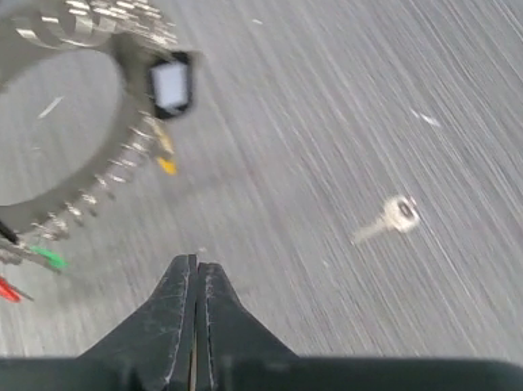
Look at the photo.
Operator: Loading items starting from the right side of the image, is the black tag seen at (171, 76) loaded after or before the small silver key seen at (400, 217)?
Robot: after
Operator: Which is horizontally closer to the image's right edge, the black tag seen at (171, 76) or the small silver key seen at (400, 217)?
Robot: the small silver key
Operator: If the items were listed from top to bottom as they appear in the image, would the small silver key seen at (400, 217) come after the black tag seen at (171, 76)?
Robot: yes
